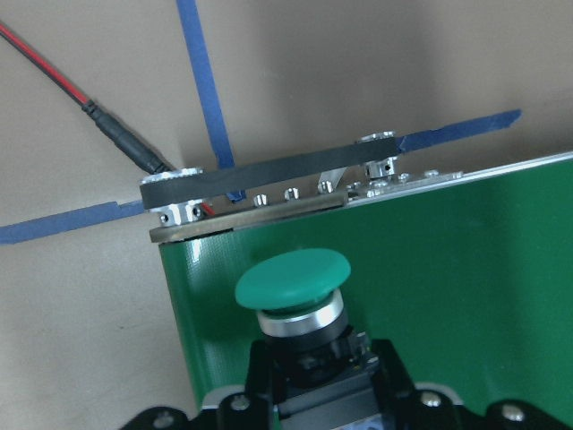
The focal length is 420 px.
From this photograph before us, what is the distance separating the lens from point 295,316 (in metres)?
0.13

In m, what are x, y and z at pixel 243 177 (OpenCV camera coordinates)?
(-0.019, -0.016, 0.171)

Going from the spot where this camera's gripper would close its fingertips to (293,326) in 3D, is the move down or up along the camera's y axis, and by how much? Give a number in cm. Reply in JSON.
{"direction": "up", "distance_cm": 2.2}

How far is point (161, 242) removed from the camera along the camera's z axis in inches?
6.47

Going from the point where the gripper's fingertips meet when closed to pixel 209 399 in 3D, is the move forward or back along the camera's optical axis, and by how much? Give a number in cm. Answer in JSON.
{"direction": "back", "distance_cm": 4.5}

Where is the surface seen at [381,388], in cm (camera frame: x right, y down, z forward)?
(2.8, 5.2, 12.5)

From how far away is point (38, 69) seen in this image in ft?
0.70

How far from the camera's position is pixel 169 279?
168 mm

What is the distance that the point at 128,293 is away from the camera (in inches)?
9.11

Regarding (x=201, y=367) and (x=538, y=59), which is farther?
(x=538, y=59)

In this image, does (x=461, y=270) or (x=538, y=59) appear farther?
(x=538, y=59)

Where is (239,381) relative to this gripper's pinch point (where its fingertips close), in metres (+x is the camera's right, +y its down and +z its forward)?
(-0.033, 0.011, 0.013)

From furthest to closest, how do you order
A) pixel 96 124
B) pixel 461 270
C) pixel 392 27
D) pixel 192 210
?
1. pixel 392 27
2. pixel 96 124
3. pixel 461 270
4. pixel 192 210

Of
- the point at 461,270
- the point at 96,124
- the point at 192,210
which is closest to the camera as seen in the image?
the point at 192,210

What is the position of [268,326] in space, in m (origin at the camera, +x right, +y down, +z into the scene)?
(-0.007, 0.037, 0.139)

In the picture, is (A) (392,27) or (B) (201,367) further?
(A) (392,27)

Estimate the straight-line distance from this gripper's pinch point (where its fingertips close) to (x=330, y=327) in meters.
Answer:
0.03

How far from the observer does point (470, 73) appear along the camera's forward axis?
256 mm

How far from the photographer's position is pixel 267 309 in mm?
138

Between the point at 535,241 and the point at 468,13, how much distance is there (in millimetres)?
148

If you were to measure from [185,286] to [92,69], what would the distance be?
133mm

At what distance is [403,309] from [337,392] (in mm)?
75

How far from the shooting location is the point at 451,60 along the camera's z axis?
25.3cm

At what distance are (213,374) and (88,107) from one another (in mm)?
149

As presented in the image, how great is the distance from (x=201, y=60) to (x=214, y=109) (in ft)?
0.09

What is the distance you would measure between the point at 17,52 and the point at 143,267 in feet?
0.42

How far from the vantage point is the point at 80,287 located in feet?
0.74
